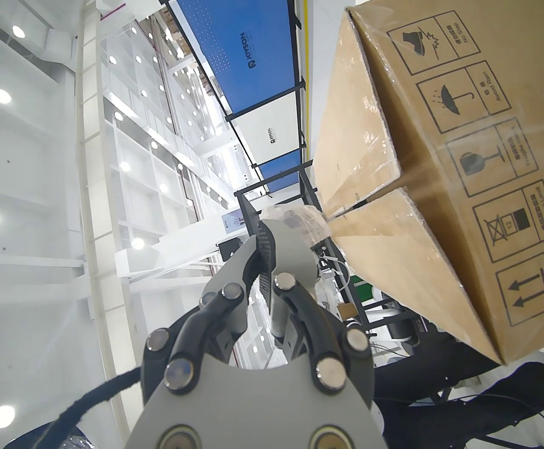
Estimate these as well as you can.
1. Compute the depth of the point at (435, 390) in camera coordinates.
69.8cm
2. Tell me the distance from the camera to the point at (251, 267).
10.6cm
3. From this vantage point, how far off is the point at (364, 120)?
14.7cm
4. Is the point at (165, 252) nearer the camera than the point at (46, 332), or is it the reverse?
the point at (46, 332)
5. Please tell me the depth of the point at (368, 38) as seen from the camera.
11.4cm
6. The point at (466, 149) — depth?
10.1cm
